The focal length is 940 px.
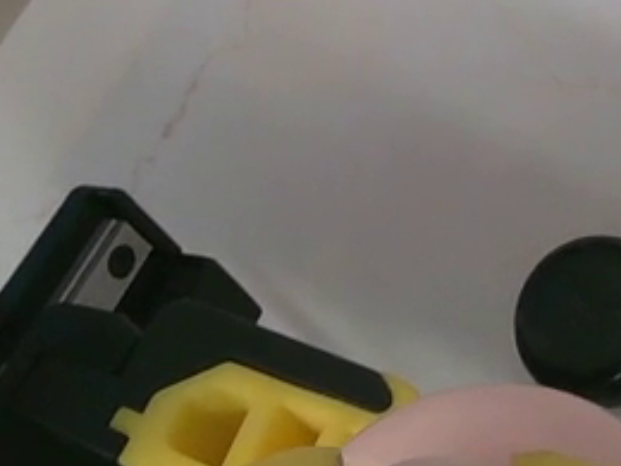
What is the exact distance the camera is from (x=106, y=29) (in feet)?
1.686

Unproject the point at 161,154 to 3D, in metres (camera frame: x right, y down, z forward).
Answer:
(-0.068, -0.037, 0.442)

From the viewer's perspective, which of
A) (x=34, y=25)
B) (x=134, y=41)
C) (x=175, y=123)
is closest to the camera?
(x=175, y=123)

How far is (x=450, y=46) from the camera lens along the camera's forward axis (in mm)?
348

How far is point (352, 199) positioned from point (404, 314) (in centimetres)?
5.5

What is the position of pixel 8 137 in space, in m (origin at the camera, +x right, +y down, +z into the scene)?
(-0.167, -0.054, 0.540)

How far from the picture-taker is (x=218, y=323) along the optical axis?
143 mm

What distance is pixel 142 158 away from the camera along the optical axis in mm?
450

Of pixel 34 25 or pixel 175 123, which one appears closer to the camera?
pixel 175 123

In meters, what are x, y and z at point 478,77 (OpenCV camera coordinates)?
(0.061, -0.057, 0.334)

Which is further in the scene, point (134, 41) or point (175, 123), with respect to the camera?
point (134, 41)

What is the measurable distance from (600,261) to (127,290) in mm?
144

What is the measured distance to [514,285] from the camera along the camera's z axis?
0.297 metres

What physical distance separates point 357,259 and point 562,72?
0.099 metres

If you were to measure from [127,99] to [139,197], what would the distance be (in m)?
0.063

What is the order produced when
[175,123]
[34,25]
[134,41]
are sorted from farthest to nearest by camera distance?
[34,25] → [134,41] → [175,123]

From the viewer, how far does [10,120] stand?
0.545m

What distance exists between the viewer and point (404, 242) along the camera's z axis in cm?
33.1

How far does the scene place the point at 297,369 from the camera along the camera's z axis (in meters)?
0.137

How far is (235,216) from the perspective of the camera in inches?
15.54

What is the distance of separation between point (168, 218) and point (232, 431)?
290 millimetres
